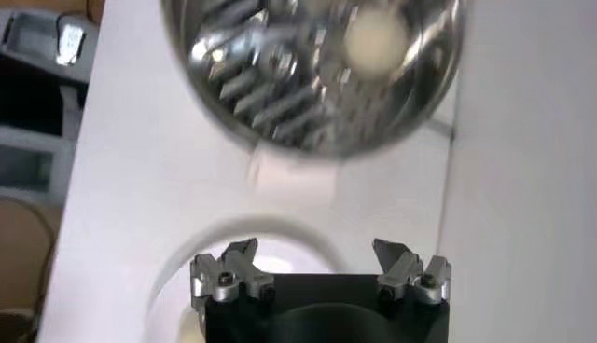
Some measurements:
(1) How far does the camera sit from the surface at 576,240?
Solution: about 57.3 cm
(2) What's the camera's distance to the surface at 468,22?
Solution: about 54.2 cm
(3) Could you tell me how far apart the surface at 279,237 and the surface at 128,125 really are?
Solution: about 28.2 cm
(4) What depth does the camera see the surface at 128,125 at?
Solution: about 44.9 cm
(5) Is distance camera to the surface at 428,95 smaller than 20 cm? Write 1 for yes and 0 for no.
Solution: 0
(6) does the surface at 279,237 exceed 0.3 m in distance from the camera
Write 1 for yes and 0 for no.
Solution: 1
